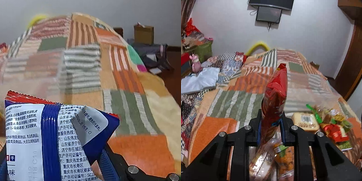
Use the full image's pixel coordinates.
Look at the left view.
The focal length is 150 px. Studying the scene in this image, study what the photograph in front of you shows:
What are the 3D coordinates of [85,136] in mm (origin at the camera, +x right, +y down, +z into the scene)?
(-3, 29, 93)

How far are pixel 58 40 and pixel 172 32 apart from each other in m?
1.79

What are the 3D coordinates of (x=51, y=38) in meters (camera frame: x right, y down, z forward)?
(-0.153, -0.218, 0.577)

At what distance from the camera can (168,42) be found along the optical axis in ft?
5.85

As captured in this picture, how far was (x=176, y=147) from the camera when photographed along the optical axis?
0.661 ft

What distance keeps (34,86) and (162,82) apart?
0.33 m

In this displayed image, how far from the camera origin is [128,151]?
0.642ft

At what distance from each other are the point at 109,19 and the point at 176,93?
1.03 metres

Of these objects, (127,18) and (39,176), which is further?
(127,18)

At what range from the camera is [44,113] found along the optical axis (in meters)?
0.09

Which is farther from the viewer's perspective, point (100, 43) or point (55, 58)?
point (100, 43)

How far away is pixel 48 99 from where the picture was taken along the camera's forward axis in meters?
0.25

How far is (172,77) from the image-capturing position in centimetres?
138.6

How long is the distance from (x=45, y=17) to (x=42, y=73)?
132.2 centimetres

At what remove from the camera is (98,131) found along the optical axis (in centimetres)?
9.7

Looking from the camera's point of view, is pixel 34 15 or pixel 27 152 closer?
pixel 27 152

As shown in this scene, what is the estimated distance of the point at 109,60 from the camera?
48.2cm

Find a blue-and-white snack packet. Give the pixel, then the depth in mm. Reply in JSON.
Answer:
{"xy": [50, 156], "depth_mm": 76}
